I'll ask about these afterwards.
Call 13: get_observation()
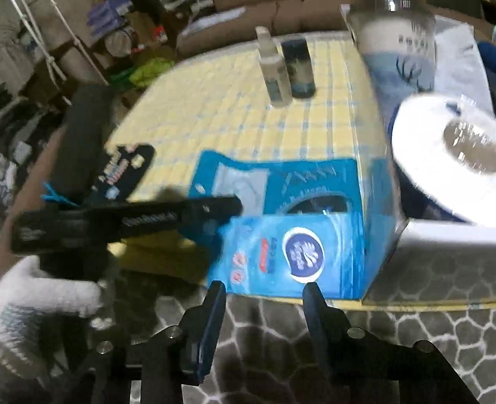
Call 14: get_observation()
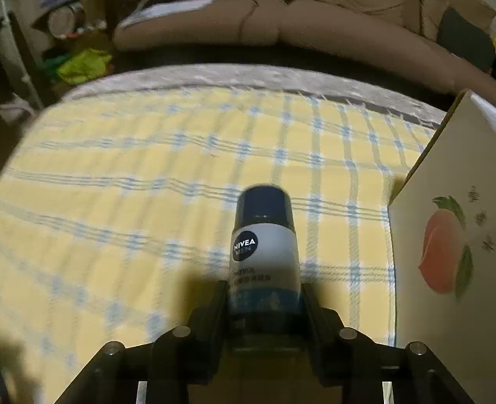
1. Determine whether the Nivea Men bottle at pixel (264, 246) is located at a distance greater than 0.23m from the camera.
no
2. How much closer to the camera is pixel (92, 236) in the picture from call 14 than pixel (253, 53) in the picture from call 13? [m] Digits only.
0.312
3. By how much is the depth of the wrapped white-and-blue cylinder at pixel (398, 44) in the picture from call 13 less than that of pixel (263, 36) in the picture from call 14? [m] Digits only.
0.472
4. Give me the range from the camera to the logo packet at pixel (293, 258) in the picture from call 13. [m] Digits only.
0.176
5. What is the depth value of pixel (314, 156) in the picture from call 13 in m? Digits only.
0.239
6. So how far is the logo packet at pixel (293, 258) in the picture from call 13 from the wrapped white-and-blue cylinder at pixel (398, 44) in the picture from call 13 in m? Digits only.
0.187
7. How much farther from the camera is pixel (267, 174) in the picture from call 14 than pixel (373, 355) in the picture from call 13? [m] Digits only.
0.114
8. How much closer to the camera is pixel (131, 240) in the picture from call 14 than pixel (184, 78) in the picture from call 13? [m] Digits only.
0.354
